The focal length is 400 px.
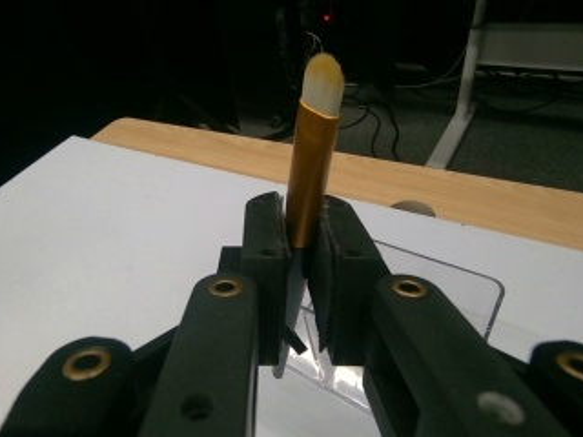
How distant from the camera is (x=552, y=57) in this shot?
1.349 meters

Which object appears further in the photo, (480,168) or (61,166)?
(480,168)

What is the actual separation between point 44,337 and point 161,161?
0.269 meters

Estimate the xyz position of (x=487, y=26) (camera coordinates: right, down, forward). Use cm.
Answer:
(66.2, -65.4, 138.7)

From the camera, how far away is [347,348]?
8.6 centimetres

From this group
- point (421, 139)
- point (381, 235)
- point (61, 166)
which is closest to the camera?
point (381, 235)

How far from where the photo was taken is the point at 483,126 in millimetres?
1606

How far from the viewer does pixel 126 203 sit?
1.553ft

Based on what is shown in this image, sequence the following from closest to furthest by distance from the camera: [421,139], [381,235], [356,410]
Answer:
[356,410], [381,235], [421,139]

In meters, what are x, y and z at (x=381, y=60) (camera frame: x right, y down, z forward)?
(0.365, -0.643, 1.640)

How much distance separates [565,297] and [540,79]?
6.111 ft

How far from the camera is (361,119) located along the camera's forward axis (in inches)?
70.81

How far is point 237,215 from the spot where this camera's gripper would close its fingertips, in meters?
0.319

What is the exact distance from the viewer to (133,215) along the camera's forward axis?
45.4 cm

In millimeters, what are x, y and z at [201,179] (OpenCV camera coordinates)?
(-113, -49, 485)

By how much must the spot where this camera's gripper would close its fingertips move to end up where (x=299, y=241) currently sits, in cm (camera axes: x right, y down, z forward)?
(0.1, -0.3, -1.3)

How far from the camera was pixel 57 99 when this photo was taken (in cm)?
121.4

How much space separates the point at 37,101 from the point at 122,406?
1393mm

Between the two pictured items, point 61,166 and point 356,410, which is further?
point 61,166

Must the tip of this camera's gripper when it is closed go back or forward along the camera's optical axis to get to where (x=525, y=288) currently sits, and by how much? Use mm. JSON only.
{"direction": "forward", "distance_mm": 203}

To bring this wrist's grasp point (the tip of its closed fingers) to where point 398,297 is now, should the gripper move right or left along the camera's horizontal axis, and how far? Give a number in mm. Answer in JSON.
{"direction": "right", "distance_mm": 18}

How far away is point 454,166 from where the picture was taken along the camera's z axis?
4.787ft

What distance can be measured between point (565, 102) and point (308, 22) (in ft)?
3.642

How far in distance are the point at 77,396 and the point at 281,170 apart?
1.519 feet

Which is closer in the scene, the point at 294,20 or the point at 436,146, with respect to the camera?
the point at 436,146

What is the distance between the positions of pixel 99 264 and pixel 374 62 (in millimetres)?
1582

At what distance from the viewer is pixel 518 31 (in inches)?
53.24
